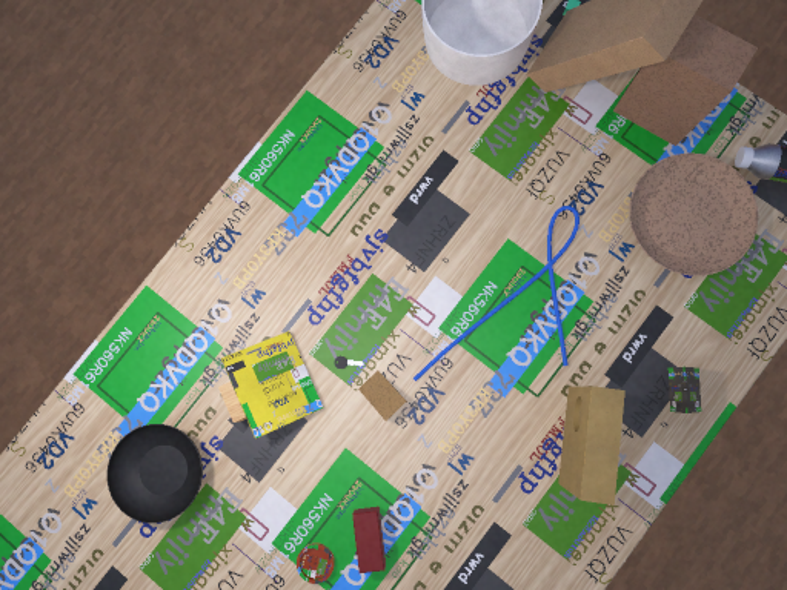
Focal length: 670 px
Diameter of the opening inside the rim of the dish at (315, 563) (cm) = 4.4
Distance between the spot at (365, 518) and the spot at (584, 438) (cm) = 32.1
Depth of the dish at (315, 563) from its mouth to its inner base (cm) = 0.7
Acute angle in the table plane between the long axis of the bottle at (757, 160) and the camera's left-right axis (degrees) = 11
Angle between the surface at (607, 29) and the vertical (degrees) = 28
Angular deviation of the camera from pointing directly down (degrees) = 8
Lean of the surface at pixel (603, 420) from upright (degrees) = 90
